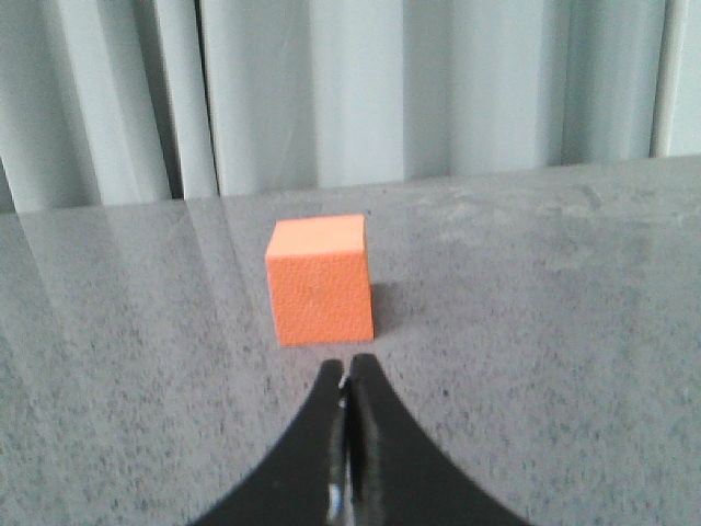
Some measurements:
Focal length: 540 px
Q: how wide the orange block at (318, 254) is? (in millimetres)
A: 59 mm
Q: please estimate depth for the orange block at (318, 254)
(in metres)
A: 0.310 m
